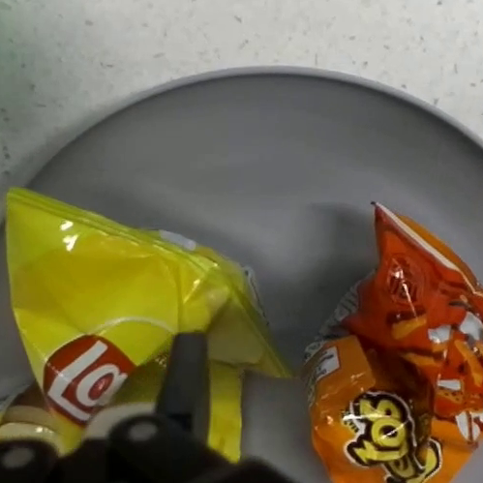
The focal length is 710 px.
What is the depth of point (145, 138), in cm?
28.3
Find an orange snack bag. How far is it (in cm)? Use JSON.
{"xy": [424, 363], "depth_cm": 25.4}
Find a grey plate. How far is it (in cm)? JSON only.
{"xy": [259, 131], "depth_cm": 28.4}
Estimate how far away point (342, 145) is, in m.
0.286
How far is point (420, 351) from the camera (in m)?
0.255
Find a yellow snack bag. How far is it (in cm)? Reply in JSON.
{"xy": [115, 286], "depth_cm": 23.9}
